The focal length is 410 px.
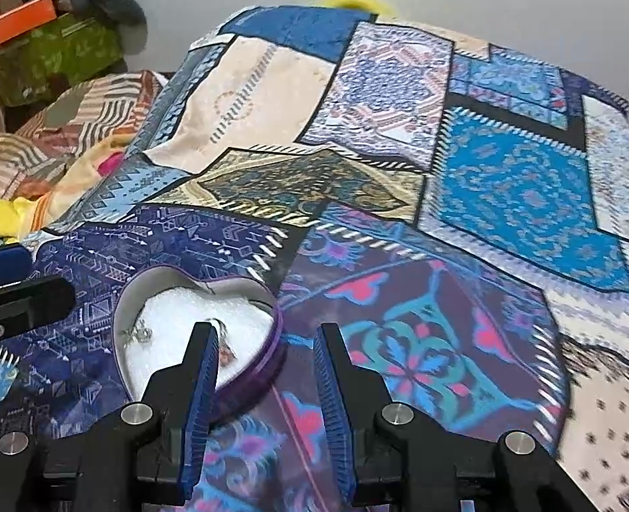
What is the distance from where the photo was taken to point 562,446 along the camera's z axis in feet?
0.629

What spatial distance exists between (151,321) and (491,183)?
1.335ft

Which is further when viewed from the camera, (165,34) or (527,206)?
(165,34)

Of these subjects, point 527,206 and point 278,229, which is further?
point 527,206

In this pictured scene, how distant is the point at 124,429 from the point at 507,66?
711 mm

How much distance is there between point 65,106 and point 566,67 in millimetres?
1570

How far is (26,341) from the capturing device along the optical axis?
0.244 metres

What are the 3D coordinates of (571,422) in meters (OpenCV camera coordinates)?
(0.158, 0.100, 0.198)

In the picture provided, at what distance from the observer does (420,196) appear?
380 mm

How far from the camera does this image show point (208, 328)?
0.114 m

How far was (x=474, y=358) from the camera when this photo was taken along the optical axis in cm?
23.3

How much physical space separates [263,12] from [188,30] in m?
0.968

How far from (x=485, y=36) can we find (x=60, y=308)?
4.586 feet

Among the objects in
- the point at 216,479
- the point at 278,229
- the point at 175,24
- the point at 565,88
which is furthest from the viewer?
the point at 175,24

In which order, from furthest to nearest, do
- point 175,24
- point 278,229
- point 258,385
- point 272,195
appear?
point 175,24
point 272,195
point 278,229
point 258,385

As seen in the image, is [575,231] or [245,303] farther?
[575,231]

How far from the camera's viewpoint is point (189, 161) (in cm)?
45.9

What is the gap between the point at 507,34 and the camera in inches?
42.88

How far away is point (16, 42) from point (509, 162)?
1576 millimetres

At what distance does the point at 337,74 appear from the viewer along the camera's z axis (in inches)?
22.75

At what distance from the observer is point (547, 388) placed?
0.696 feet

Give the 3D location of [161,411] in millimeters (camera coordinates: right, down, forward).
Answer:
(-31, 33, 78)

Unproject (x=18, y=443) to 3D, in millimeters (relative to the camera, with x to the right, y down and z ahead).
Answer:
(-55, 38, 58)
